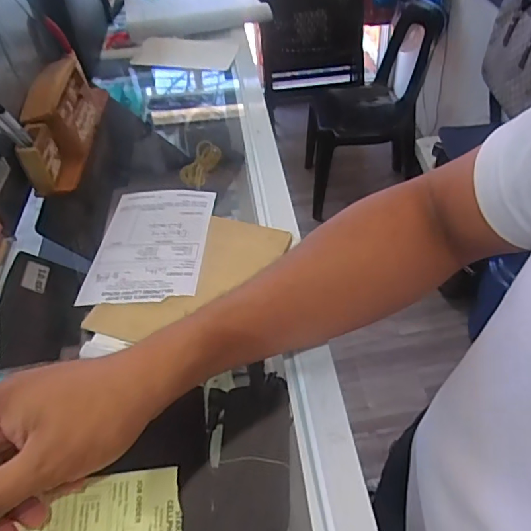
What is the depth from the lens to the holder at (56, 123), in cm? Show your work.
Edges: (78, 61), (36, 191)
True size across the view ~ 16.7 cm
Size in pixels = sqrt((78 - 36)**2 + (191 - 61)**2) = 137 px
Focal length ~ 480 px
Depth = focal length * true size / size in pixels = 480 * 16.7 / 137 = 58.5 cm
